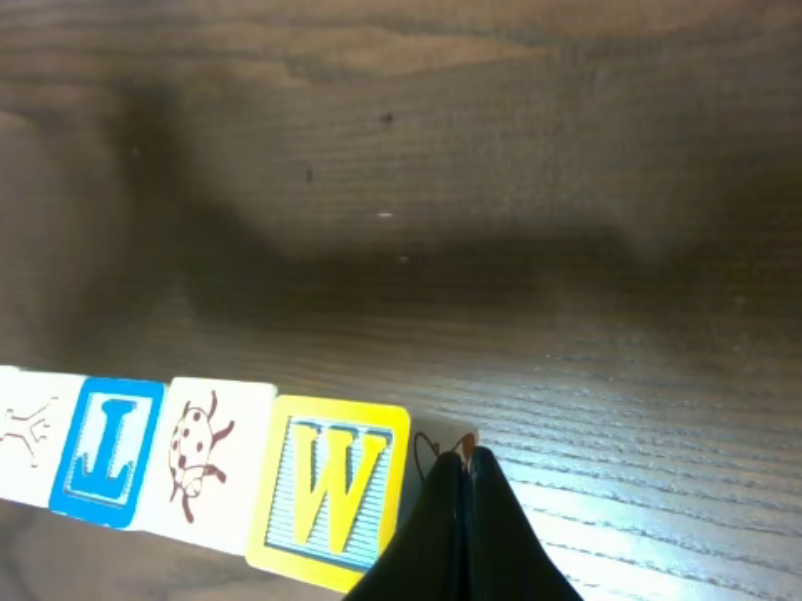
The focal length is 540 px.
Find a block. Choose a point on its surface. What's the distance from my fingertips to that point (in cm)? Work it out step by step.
Where the fingertips would meet: pixel (448, 497), depth ≈ 9.5 cm
Block: pixel (204, 474), depth ≈ 9.9 cm
Ahead = object depth − fingertip depth = 9.9 − 9.5 = 0.4 cm
Right of the fingertips ≈ -4.5 cm
Down from the fingertips ≈ -0.2 cm
Distance = √(ahead² + right² + down²) = √(0.4² + (-4.5)² + (-0.2)²) = 4.5 cm
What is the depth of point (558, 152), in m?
0.172
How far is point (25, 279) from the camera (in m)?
0.275
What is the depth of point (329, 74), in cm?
20.8
